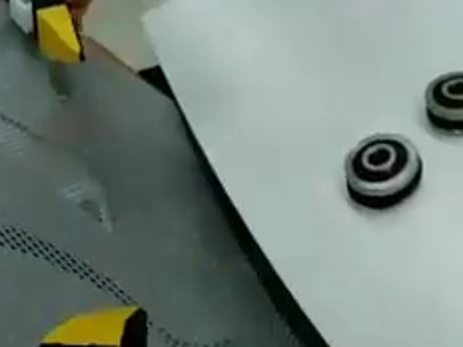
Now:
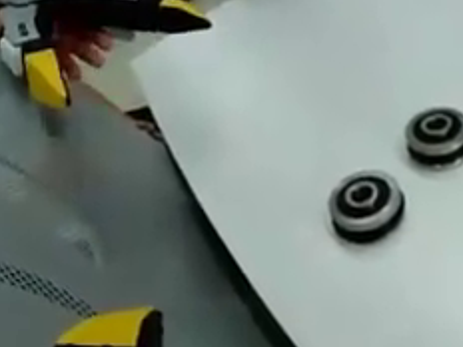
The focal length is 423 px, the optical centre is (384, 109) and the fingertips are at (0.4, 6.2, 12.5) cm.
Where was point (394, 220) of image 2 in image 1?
[411, 186]
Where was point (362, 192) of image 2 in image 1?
[379, 155]
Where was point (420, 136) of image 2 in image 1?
[440, 100]
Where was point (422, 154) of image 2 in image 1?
[441, 119]
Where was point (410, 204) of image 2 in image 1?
[427, 170]
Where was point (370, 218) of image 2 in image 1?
[386, 183]
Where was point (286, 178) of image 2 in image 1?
[300, 139]
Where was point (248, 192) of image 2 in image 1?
[260, 152]
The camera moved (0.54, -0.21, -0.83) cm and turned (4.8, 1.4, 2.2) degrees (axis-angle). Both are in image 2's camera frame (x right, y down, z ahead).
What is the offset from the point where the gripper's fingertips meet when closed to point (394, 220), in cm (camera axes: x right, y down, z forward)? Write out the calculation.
Match in image 1: (411, 186)
Lens distortion: small
Without the rotation = (411, 186) rotated by (-4.8, -1.4, -2.2) degrees = (405, 222)
Disparity in x = 405 - 394 = 11 px
Pixels from centre = 405 - 384 = 21 px
Depth = (focal length * move right - pixels from centre * move ahead) / disparity = (423 * 0.54 - 21 * (-0.83)) / 11 = (228.42 - (-17.43)) / 11 = 245.85 / 11 = 22.3 cm
Right of the camera ≈ 0.6 cm
Down from the camera ≈ 6.0 cm
From the fingertips = (right, down, depth) - fingertips = (0.6, 6.0, 22.3) - (0.4, 6.2, 12.5) = (0.2, -0.2, 9.8) cm
Between the fingers? no
